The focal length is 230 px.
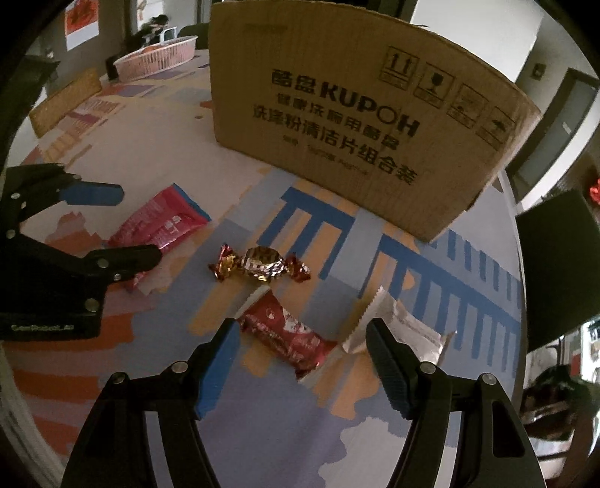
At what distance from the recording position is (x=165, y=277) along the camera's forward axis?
0.460 ft

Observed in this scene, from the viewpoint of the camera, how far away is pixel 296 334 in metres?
0.118

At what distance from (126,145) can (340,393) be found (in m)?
0.346

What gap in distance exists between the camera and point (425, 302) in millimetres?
159

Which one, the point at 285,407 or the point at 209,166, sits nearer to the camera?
the point at 285,407

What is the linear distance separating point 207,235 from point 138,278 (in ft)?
0.200

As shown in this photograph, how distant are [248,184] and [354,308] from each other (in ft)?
0.433

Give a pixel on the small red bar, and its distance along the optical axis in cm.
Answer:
[289,338], 11.7 cm

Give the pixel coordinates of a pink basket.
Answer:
[158,62]

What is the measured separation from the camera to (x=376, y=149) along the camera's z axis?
13.9 cm

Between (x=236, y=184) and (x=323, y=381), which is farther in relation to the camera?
(x=236, y=184)

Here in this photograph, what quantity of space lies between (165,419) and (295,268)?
119 millimetres

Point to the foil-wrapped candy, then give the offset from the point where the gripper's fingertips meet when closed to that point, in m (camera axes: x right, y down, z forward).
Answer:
(261, 265), offset (-0.026, -0.032, 0.009)

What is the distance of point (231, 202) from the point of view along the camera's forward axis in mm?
177

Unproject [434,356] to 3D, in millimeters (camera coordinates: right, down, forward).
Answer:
(77, 58, 112)

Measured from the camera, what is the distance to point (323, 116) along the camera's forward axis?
13.6 centimetres

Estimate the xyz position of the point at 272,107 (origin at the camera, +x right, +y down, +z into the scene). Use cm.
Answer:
(-2.4, -11.5, 14.7)

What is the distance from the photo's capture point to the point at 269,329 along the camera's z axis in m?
0.118

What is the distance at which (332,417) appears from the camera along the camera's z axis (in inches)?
4.50

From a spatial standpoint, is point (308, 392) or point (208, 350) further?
point (308, 392)

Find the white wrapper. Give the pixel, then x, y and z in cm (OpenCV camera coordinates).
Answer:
(398, 327), at (5.5, 4.0, 12.2)
